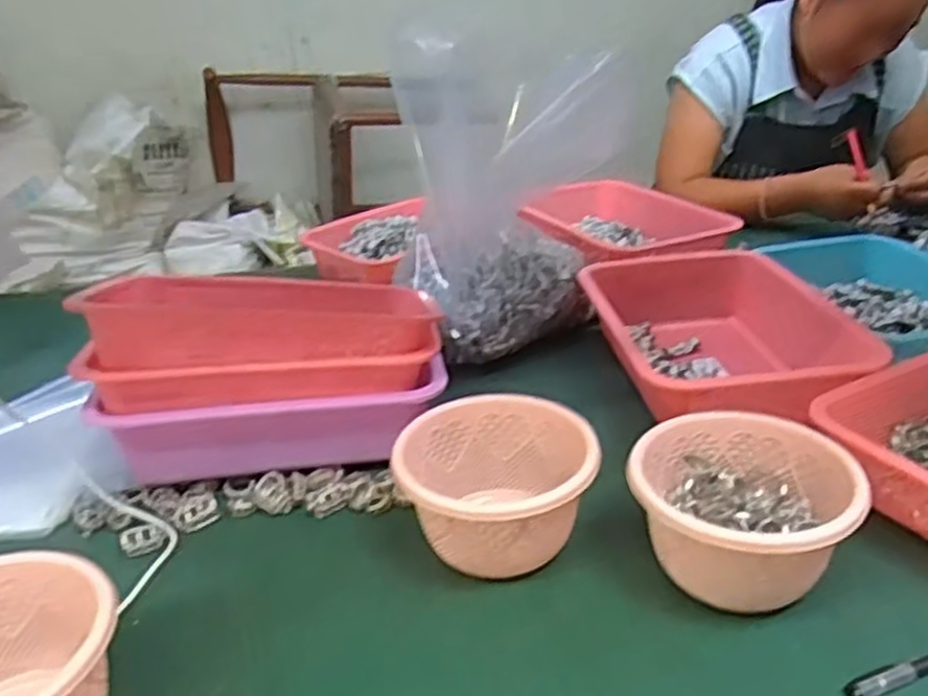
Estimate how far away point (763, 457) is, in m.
0.498
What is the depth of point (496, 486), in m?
0.540
